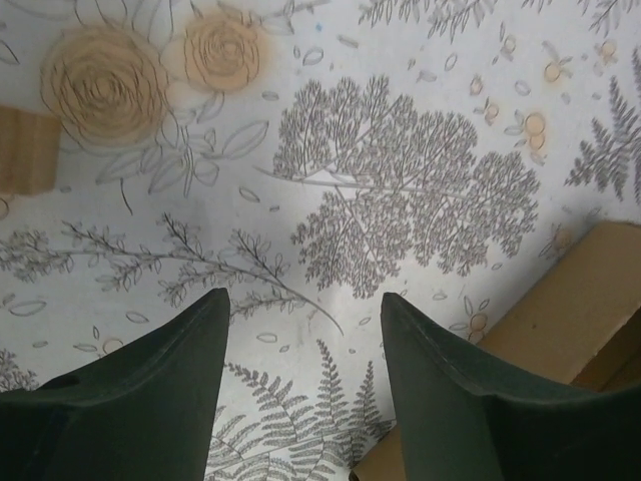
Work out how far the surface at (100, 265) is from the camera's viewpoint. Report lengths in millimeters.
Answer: I'd estimate 153 mm.
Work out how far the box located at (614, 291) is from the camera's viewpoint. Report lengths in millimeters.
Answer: I'd estimate 187 mm.
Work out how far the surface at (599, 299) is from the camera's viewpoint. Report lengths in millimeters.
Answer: I'd estimate 189 mm.
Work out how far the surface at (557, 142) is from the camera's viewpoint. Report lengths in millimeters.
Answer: I'd estimate 204 mm.
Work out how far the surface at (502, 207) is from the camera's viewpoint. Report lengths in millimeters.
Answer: I'd estimate 202 mm.
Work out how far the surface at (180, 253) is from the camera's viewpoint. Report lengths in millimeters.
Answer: I'd estimate 161 mm.
